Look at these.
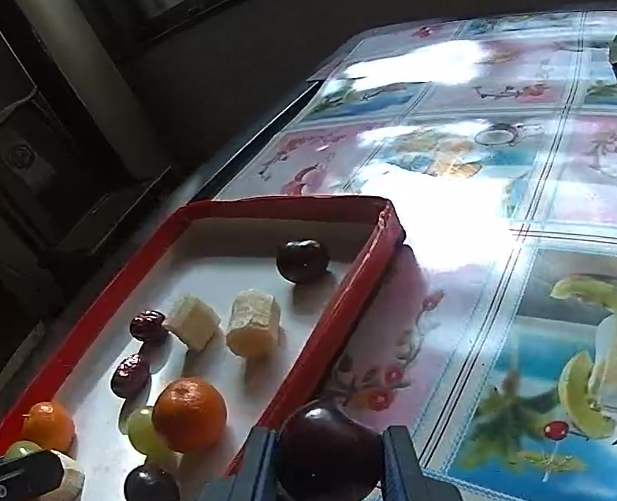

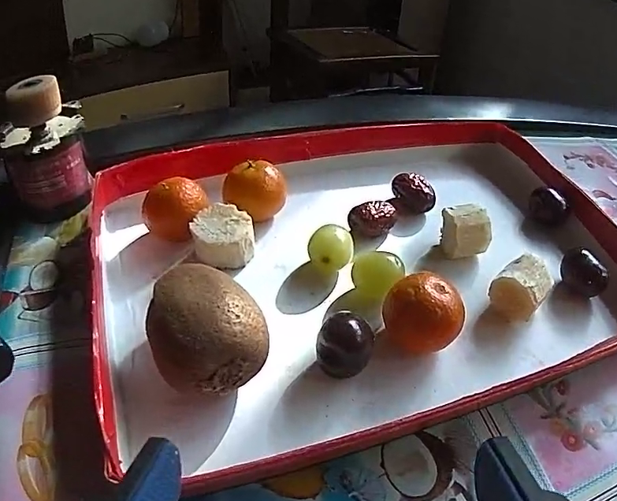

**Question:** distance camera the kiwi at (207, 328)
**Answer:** 6.8 inches

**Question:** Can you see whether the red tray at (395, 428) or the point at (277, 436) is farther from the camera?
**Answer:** the point at (277, 436)

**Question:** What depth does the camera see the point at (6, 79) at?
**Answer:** 66.0 inches

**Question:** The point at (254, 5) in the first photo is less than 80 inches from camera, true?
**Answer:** yes

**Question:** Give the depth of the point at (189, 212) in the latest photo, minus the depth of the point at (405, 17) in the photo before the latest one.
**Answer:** -39.6 inches

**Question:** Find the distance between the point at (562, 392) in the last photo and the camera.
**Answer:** 8.0 inches

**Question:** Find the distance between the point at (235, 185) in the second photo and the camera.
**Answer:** 10.5 inches

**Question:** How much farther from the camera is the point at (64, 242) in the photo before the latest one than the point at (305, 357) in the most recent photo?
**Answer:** 51.7 inches

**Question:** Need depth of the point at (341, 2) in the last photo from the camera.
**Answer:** 62.4 inches

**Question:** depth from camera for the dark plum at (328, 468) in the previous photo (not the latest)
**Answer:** 4.1 inches

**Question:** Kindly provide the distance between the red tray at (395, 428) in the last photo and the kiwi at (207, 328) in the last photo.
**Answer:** 3.0 inches

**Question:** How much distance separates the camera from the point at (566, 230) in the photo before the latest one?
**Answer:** 9.0 inches

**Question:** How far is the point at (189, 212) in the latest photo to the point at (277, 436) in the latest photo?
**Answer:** 5.0 inches

